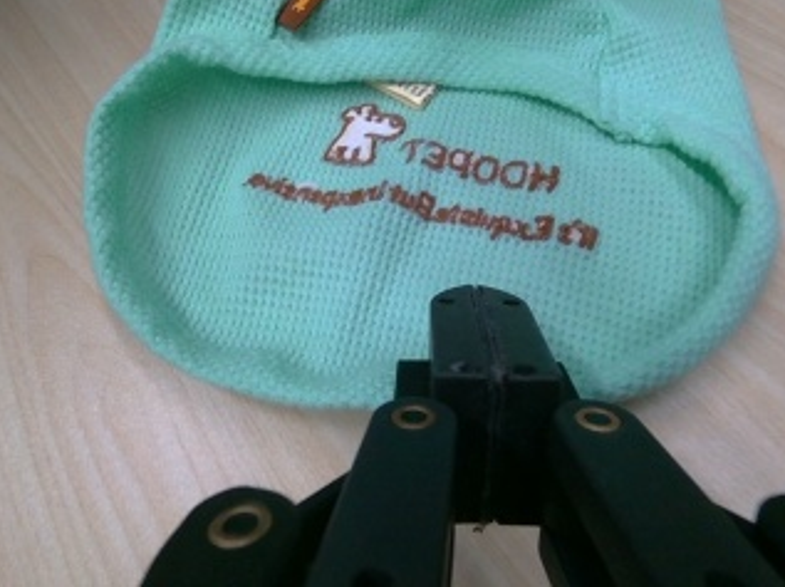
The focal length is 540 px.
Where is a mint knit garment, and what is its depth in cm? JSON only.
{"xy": [298, 201], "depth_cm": 14.9}
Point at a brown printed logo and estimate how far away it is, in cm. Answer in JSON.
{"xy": [372, 125], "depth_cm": 16.1}
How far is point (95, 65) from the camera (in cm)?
19.0
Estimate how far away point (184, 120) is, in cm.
16.2
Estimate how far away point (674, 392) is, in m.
0.118
